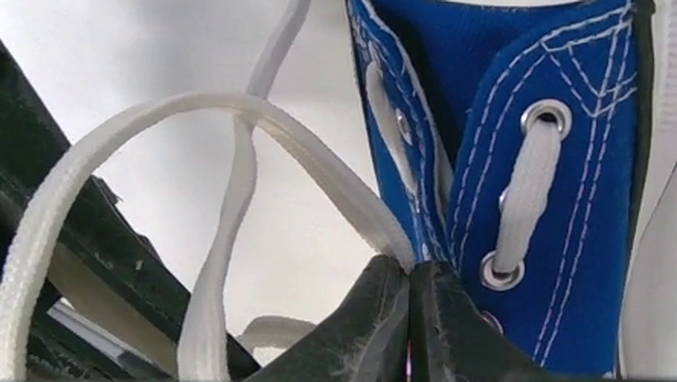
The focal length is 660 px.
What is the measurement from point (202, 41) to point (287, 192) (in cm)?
7.1

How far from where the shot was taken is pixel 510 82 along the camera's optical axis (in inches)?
4.67

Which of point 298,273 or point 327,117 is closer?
point 327,117

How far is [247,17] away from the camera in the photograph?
9.72 inches

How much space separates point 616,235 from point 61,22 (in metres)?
0.328

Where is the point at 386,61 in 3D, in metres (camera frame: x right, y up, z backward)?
(0.011, 0.029, -0.146)

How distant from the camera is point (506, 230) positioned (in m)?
0.130

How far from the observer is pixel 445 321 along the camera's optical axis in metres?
0.103

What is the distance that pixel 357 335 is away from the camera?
98mm

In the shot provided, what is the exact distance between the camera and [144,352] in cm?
14.4

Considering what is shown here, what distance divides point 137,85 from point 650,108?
0.273 m

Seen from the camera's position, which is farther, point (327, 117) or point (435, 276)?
point (327, 117)

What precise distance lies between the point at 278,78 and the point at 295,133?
11.9 cm

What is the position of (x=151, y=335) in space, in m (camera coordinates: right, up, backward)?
(-0.038, -0.030, -0.142)

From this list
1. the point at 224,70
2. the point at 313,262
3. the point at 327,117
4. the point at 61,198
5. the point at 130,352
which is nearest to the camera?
the point at 61,198

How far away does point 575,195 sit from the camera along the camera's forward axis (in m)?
0.125

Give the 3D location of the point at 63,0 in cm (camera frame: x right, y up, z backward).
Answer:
(-13.8, 9.7, -35.3)

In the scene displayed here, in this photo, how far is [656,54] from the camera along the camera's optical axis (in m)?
0.114

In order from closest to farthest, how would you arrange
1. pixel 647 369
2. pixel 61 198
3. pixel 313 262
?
pixel 61 198
pixel 647 369
pixel 313 262

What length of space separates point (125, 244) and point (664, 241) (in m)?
0.129

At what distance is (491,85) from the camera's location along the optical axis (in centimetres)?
12.1

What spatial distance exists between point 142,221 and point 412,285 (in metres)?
0.332

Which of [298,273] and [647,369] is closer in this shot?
[647,369]
